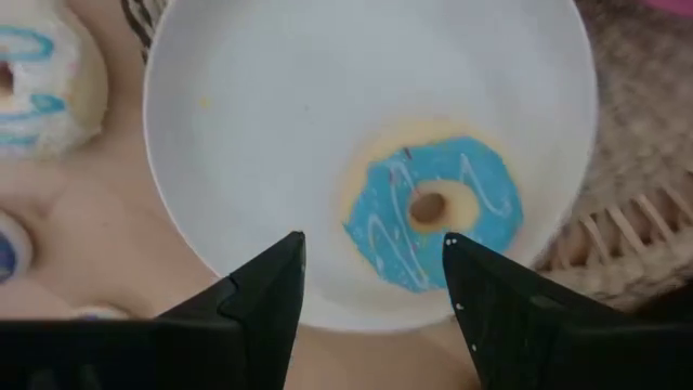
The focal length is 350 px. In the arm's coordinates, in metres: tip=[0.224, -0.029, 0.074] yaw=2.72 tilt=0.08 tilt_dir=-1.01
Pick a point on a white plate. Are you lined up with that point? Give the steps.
White plate: pixel (271, 129)
Going straight down, the gripper lands at: (378, 204)
Offset right in the image ≈ -0.053 m
Offset up in the image ≈ 0.029 m
Image right, in the arm's axes = (cos(yaw), sin(yaw)) = (cos(2.72), sin(2.72)) = (-0.912, 0.409)
Image up, in the arm's axes = (-sin(yaw), cos(yaw)) = (-0.409, -0.912)
Move = offset right × image right + offset up × image up = -0.053 × (-0.912, 0.409) + 0.029 × (-0.409, -0.912) = (0.036, -0.048) m
Goal = tip + move = (0.224, -0.029) + (0.036, -0.048) = (0.260, -0.077) m
Distance to move = √(0.036² + (-0.048)²) = 0.060 m
Lined up (within 0.02 m)? 0.060 ≥ 0.02, so no
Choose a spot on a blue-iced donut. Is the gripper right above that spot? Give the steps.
Blue-iced donut: pixel (434, 211)
Going straight down, the gripper lands at: (378, 204)
Offset right in the image ≈ 0.025 m
Offset up in the image ≈ -0.005 m
Image right, in the arm's axes = (cos(yaw), sin(yaw)) = (cos(2.72), sin(2.72)) = (-0.912, 0.409)
Image up, in the arm's axes = (-sin(yaw), cos(yaw)) = (-0.409, -0.912)
Move = offset right × image right + offset up × image up = 0.025 × (-0.912, 0.409) + (-0.005) × (-0.409, -0.912) = (-0.021, 0.015) m
Goal = tip + move = (0.224, -0.029) + (-0.021, 0.015) = (0.203, -0.014) m
Distance to move = √((-0.021)² + 0.015²) = 0.026 m
Lined up (within 0.02 m)? 0.026 ≥ 0.02, so no
